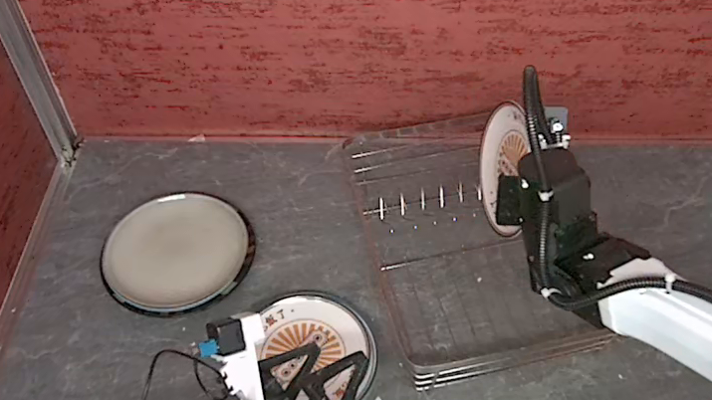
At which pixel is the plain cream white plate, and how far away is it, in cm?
(172, 253), 105.7 cm
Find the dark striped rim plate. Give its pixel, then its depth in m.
(170, 254), 1.055 m
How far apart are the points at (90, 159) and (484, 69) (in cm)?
67.7
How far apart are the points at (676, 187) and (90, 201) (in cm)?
96.4
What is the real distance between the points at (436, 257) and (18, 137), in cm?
68.9
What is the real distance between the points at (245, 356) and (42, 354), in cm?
44.1
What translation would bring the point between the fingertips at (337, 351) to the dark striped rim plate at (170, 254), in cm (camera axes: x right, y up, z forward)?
-26.0, 8.7, 28.8
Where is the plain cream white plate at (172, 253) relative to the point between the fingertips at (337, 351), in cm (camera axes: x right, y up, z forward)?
-25.8, 8.8, 28.9
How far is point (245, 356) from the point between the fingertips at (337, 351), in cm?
11.3
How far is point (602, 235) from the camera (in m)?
0.727
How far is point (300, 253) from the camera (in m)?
1.102
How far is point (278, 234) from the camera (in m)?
1.122
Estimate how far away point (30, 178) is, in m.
1.181
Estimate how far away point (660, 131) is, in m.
1.289
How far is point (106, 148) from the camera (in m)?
1.243
